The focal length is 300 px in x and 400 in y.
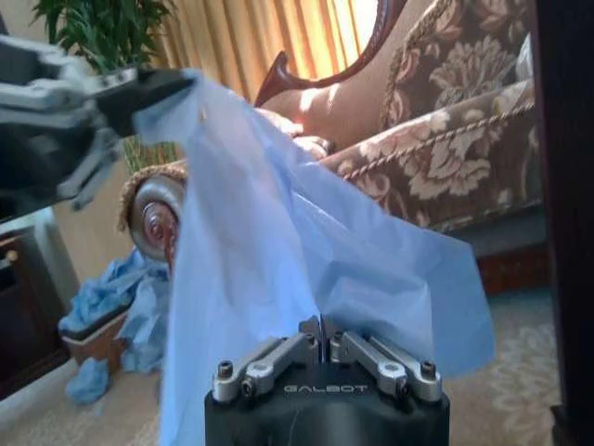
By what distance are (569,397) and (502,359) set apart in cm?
25.7

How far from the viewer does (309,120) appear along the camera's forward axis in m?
1.647

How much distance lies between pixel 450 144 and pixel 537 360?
16.96 inches

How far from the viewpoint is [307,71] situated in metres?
2.321

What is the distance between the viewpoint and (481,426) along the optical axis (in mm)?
626

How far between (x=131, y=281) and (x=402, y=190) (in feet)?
4.433

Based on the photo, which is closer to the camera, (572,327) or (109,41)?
(572,327)

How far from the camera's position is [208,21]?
2.330 metres

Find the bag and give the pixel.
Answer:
[278,269]

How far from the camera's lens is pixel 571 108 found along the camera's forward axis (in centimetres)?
38.9

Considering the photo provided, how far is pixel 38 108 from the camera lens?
0.172 metres

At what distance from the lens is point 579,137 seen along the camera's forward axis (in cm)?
38.5

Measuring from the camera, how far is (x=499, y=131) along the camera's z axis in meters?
0.698

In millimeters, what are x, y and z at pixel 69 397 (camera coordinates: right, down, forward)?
(-1049, 575, 1358)

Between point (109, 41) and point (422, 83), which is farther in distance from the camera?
point (109, 41)

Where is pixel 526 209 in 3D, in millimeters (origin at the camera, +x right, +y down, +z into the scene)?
(542, -33, 717)

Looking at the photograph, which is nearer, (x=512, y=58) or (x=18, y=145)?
(x=18, y=145)

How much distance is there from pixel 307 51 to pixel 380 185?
177.6 cm
